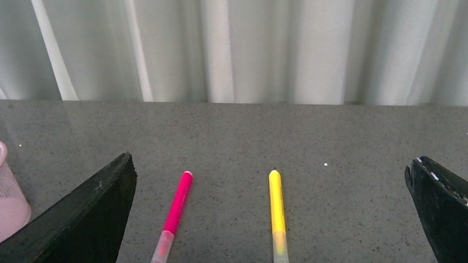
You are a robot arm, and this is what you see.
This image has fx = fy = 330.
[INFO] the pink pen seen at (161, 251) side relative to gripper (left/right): Left.
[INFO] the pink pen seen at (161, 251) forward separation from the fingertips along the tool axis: 15 cm.
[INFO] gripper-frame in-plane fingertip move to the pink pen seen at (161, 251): 9 cm left, then 26 cm down.
